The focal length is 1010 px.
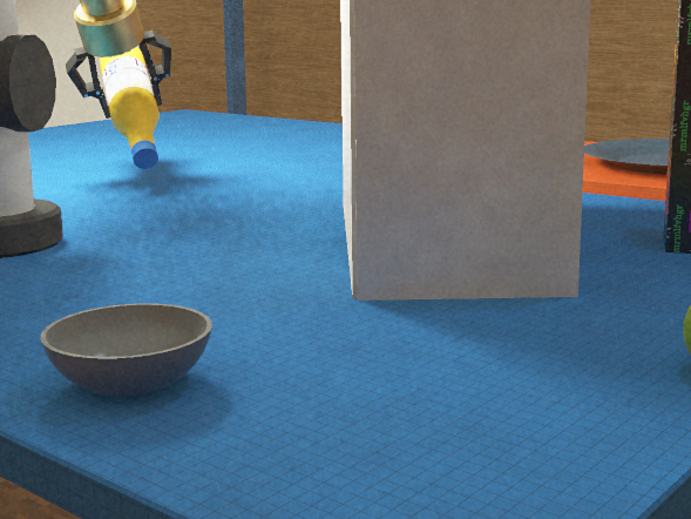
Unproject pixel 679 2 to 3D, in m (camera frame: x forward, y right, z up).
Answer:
(0.888, 0.293, 0.224)

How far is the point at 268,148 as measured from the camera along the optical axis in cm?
156.4

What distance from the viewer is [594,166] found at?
4.242 ft

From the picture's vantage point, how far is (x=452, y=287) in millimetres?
795

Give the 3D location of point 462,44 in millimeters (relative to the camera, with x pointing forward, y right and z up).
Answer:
(747, 87, 159)

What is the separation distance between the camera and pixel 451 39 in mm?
745

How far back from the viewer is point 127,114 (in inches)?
48.88

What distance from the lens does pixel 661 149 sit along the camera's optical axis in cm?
136.1

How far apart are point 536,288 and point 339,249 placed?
221mm

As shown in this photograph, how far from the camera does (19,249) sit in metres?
0.94

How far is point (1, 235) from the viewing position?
0.93 meters
